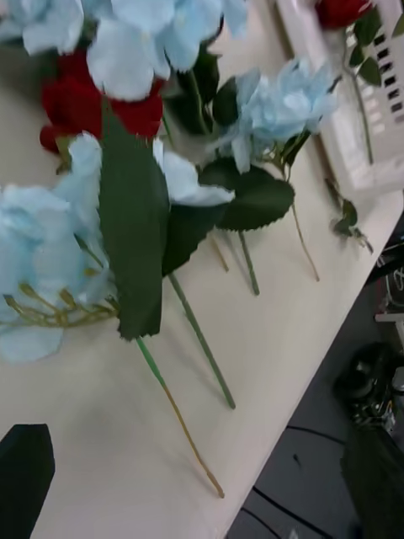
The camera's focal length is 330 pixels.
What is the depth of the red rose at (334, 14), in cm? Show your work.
Physical span ≈ 7.4 cm
Edges: (318, 14), (363, 14)
Apparent span = 363 - 318 = 45 px
Depth = focal length * physical span / apparent span = 330 * 7.4 / 45 = 54.3 cm
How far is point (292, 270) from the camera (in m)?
0.434
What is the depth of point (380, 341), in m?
2.478
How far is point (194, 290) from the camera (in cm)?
31.1
